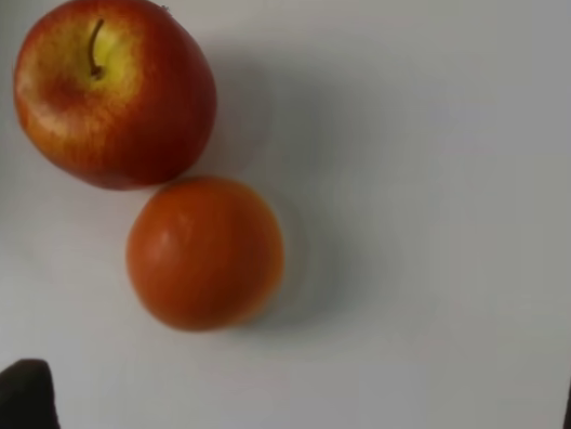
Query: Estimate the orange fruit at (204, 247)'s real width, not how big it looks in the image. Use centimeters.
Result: 6.3 cm
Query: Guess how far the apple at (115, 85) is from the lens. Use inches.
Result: 9.7 in
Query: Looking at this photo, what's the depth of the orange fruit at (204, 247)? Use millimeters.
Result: 248 mm
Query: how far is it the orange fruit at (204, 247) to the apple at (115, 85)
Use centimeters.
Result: 7.0 cm
